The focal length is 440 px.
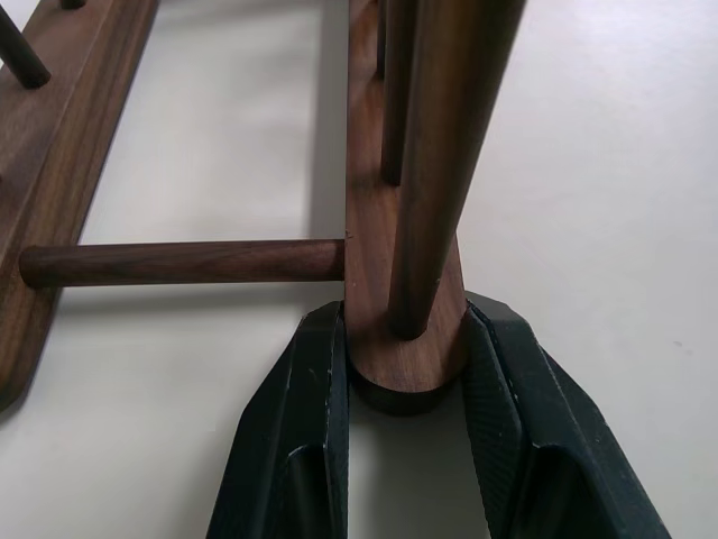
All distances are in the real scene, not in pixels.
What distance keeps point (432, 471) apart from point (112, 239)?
0.107m

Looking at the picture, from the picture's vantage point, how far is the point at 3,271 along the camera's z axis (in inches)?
3.74

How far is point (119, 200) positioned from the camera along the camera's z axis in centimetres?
13.5

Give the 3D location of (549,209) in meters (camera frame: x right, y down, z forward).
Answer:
(0.053, -0.018, 0.121)

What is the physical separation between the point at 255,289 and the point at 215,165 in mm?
49

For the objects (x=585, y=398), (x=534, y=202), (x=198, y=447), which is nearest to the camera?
(x=585, y=398)

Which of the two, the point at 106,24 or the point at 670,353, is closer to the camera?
the point at 670,353

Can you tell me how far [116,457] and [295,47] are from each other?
146 millimetres

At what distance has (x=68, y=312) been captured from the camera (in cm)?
11.4

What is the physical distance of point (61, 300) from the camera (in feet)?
0.382

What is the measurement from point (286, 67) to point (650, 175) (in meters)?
0.124

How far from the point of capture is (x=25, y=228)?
0.102 metres

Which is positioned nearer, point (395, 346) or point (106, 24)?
point (395, 346)

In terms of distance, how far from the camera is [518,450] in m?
0.060

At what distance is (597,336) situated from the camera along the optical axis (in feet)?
0.334

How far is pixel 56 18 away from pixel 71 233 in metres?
0.083

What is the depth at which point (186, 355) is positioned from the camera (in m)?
0.104

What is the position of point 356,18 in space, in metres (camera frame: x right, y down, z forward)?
(-0.001, -0.084, 0.142)

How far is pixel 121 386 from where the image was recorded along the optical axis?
10.1 cm

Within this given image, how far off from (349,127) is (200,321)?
0.062 metres

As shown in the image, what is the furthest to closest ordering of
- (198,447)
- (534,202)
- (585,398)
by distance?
(534,202), (198,447), (585,398)

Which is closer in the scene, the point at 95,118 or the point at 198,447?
the point at 198,447

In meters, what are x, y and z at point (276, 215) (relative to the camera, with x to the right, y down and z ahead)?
(-0.023, -0.017, 0.124)
